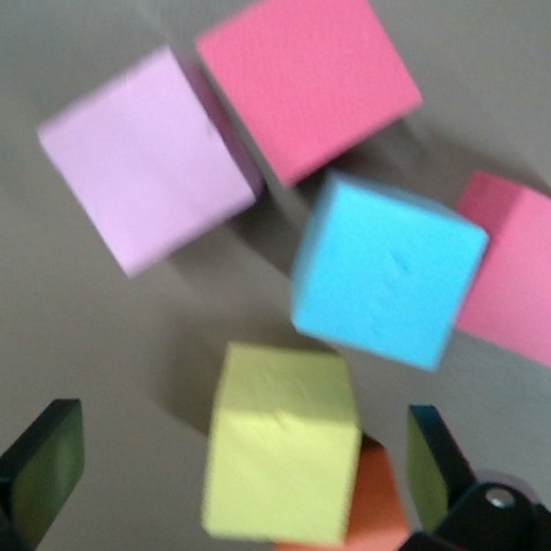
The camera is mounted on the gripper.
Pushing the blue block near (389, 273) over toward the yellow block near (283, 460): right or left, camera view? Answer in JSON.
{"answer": "left"}
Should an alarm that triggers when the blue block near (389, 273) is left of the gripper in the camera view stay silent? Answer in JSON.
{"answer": "yes"}
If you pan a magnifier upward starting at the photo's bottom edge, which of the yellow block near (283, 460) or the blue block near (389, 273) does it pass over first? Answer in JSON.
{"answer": "the yellow block"}
